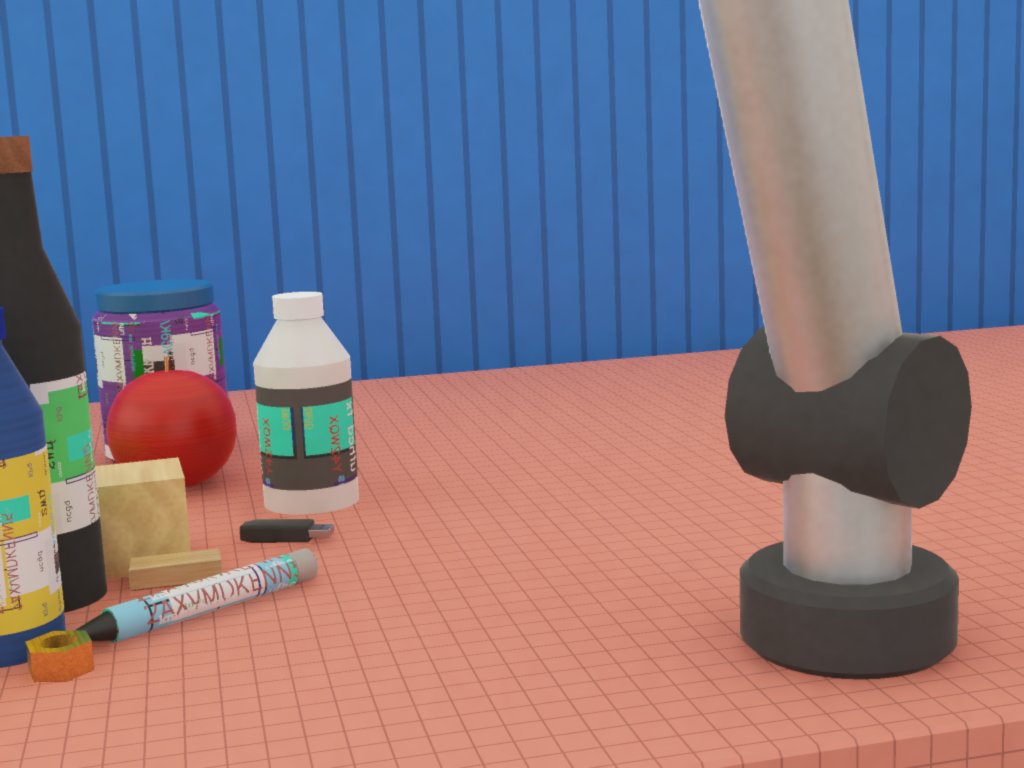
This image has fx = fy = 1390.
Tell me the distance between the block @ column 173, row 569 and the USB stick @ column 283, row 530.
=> 3.2 inches.
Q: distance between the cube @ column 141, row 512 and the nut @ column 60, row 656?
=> 5.8 inches.
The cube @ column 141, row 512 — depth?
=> 28.9 inches.
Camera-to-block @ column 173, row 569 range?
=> 28.2 inches.
